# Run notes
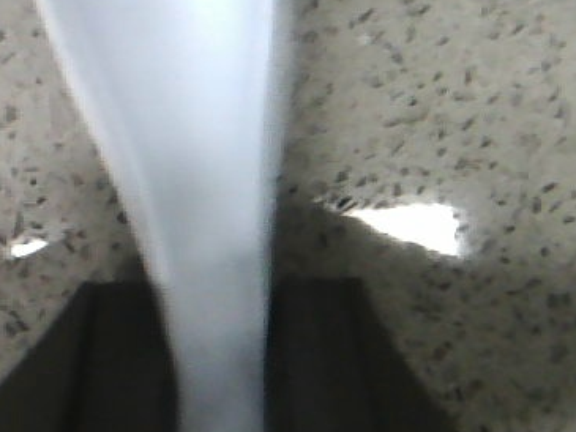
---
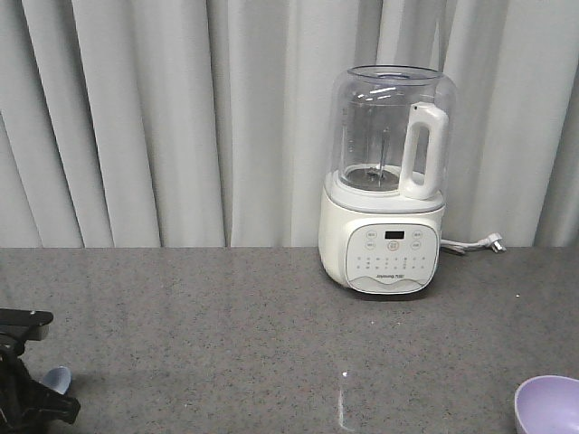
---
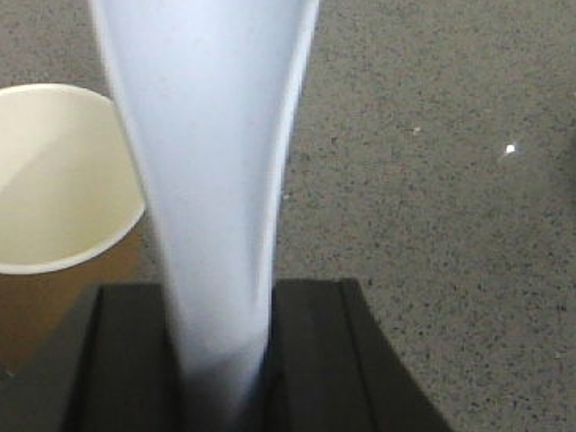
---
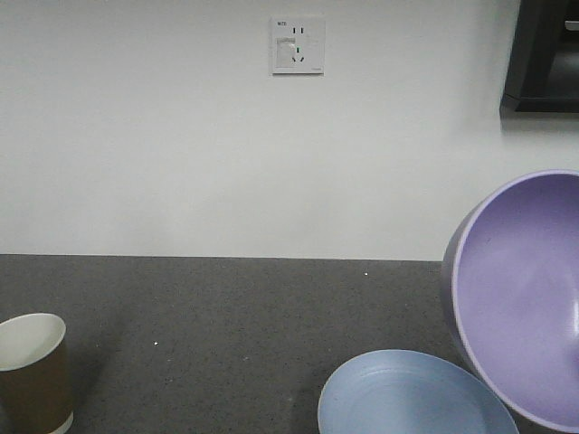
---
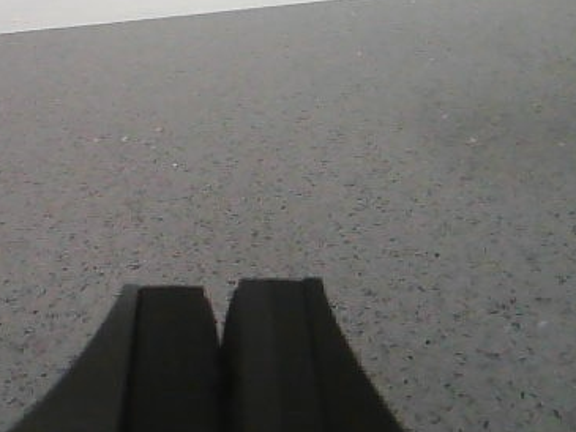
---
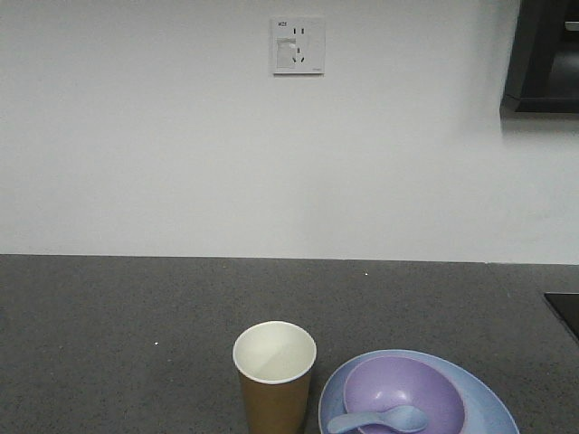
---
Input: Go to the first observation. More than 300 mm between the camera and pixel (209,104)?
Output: No.
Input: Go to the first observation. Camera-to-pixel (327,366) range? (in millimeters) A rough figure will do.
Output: 94 mm.
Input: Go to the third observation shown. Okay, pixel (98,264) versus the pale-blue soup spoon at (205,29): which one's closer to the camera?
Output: The pale-blue soup spoon at (205,29).
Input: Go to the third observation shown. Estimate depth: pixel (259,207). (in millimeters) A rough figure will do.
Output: 100 mm.
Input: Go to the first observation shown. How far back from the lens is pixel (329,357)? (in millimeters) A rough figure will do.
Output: 96 mm.
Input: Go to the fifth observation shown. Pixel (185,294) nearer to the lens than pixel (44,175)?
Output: Yes.
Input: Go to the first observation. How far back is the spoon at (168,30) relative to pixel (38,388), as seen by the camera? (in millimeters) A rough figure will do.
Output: 22 mm.
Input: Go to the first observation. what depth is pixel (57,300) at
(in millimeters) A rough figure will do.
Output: 133 mm.
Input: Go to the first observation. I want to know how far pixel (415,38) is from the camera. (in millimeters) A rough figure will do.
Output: 130 mm.
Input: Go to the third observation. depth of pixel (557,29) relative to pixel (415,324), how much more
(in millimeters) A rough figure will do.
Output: 168 mm.
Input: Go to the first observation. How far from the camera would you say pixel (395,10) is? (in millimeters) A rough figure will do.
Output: 129 mm.
